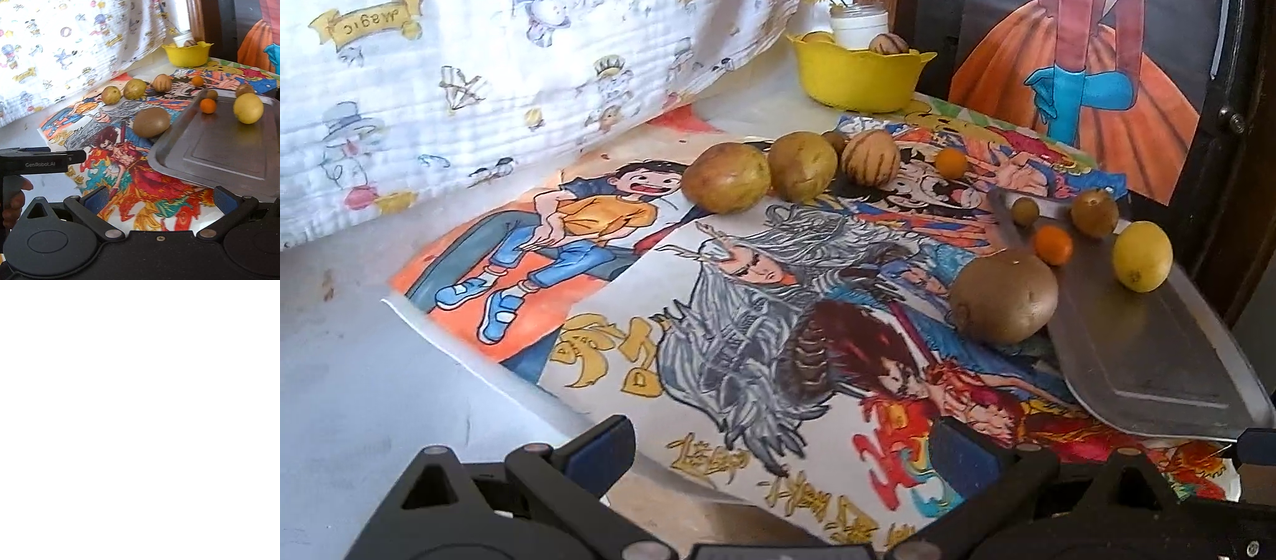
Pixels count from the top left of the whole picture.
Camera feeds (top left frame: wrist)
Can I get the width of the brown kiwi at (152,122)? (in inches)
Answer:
2.5 inches
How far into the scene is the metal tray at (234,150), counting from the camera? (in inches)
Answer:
8.9 inches
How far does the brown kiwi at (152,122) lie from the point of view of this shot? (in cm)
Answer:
25.1 centimeters
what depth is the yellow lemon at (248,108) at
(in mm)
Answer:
240 millimeters
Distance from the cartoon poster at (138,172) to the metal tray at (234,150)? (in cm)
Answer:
14.8 centimeters
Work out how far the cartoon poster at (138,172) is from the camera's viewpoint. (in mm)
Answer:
225 millimeters
